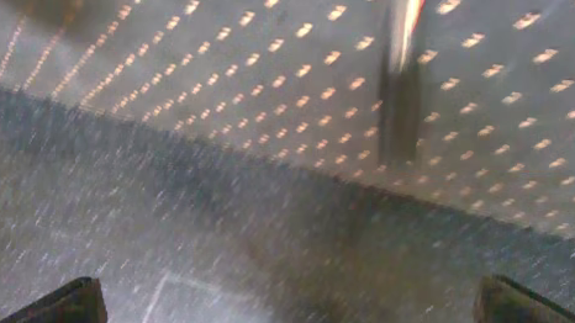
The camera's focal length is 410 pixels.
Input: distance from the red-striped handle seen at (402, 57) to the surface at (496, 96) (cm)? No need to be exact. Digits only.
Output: 4
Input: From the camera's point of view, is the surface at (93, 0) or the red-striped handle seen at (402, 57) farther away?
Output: surface at (93, 0)
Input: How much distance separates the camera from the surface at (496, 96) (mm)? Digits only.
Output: 162
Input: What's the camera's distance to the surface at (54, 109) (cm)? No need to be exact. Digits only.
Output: 32
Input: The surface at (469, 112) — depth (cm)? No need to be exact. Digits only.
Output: 18
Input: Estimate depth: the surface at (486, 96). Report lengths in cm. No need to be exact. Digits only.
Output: 16
